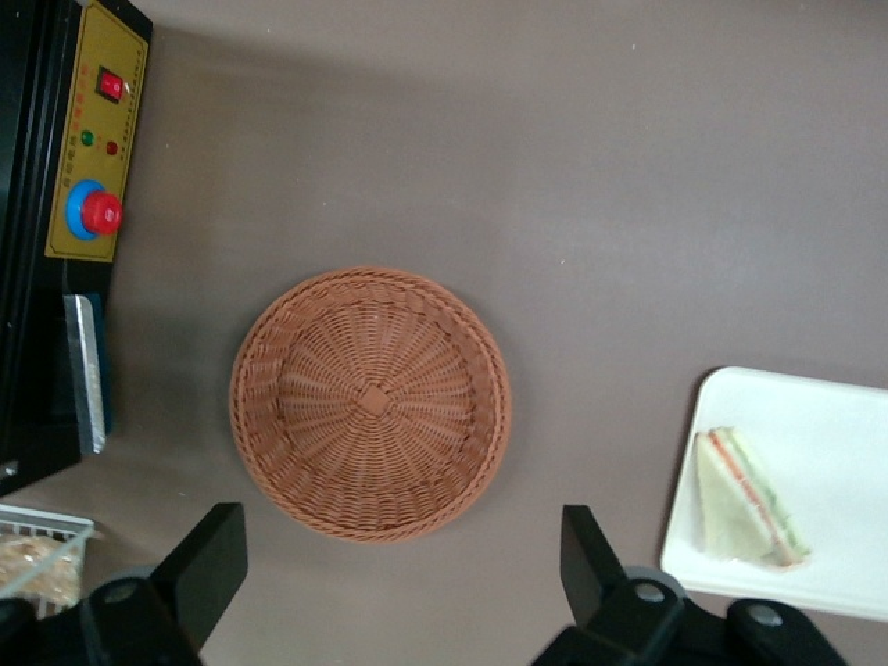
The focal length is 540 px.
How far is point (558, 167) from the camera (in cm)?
57.5
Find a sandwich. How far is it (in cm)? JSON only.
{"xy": [747, 526], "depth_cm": 56.2}
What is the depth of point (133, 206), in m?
0.589
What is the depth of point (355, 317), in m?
0.586
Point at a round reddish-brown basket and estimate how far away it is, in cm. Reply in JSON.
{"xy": [371, 403], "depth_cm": 59.5}
